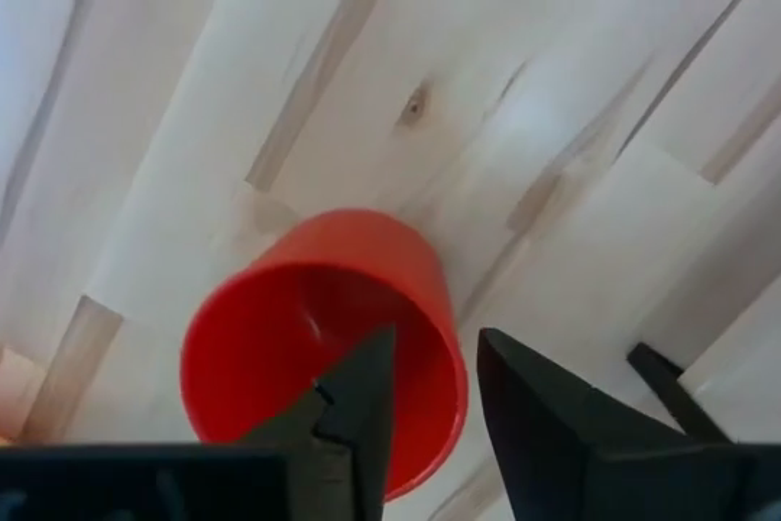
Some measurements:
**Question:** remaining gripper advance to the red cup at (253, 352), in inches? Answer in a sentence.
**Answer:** Depth-wise, along the approach, the red cup at (253, 352) lies in front of the fingers by 2.4 in.

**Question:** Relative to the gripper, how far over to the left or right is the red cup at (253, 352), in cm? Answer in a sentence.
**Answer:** Laterally, the red cup at (253, 352) lies away from the gripper tips by 6.5 cm left.

